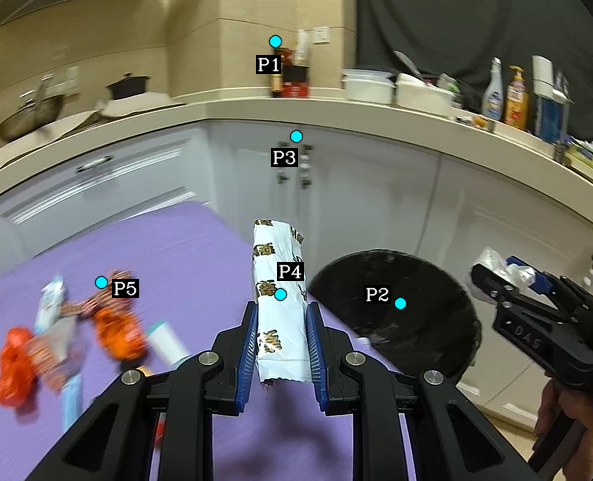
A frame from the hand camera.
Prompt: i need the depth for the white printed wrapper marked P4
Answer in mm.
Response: Depth: 125 mm.

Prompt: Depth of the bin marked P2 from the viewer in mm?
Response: About 469 mm.

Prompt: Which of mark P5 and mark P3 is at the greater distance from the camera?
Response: Mark P3 is further.

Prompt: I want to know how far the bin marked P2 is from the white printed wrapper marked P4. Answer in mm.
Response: Best guess: 416 mm.

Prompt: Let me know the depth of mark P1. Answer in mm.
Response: 921 mm, roughly.

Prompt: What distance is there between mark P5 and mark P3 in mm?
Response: I'd say 537 mm.

